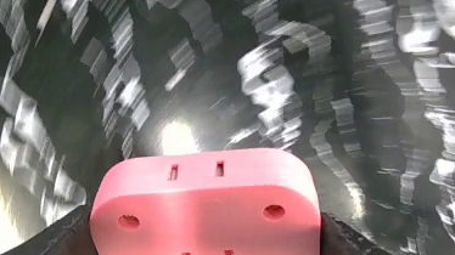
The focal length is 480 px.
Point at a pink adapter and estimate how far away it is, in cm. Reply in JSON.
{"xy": [211, 232], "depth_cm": 13.0}
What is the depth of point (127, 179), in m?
0.13
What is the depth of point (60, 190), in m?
0.30
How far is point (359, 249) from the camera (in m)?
0.11
